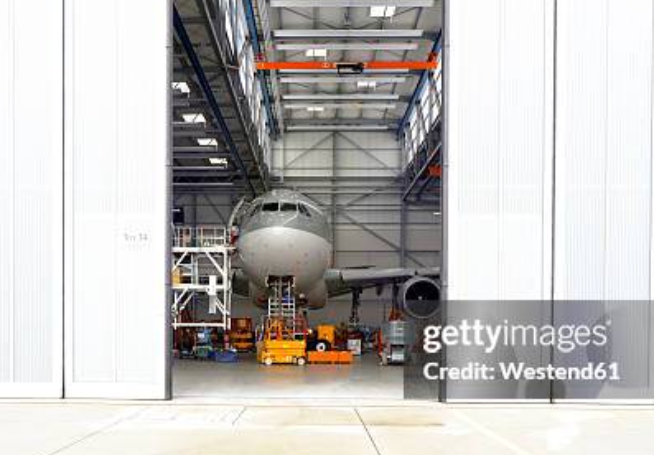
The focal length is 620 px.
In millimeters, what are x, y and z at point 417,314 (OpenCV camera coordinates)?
(2520, 2415, 17371)

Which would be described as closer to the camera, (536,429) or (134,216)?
(536,429)

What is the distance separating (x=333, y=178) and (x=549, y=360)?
2391cm

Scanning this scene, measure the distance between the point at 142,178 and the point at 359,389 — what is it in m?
6.07

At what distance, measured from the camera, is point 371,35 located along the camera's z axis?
71.6ft

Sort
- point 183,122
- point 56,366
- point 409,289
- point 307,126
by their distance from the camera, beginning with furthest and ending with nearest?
point 307,126
point 183,122
point 409,289
point 56,366

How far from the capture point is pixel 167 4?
11017 millimetres

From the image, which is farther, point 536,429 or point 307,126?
point 307,126

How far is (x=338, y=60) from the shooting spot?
26.5 meters

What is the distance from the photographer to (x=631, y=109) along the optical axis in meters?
11.2

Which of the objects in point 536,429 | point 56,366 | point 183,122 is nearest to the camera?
point 536,429

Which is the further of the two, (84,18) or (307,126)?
(307,126)

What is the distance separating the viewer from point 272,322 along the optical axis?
18804 mm

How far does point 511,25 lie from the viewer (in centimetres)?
1116

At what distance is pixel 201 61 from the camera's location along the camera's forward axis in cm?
1614

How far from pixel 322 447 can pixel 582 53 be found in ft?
27.0

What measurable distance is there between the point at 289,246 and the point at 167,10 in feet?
25.9

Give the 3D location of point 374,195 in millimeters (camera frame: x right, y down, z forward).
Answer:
(2633, -1771, 34491)

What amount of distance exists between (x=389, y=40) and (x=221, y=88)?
29.6 feet

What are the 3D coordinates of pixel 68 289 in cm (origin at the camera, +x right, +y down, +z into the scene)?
(-452, 108, 1076)

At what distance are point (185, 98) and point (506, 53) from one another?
11.4m

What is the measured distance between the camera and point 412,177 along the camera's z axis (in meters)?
30.2

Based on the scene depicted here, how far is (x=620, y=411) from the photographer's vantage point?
10.6 metres
